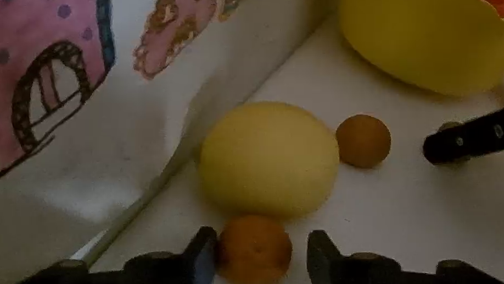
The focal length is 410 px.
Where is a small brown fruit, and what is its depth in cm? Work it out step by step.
Position in the image: (363, 137)
Endpoints: (359, 115), (369, 168)
Size in pixels = √((369 - 359)² + (168 - 115)²) = 54 px
Actual size ≈ 3.2 cm
Distance = focal length · actual size / size in pixels = 410 · 3.2 / 54 = 24.3 cm
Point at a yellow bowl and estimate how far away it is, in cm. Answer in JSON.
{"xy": [436, 37], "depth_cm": 26.8}
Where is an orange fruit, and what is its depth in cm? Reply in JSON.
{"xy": [253, 244], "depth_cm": 15.4}
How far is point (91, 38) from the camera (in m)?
0.093
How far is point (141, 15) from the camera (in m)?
0.106
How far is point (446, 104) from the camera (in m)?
0.324
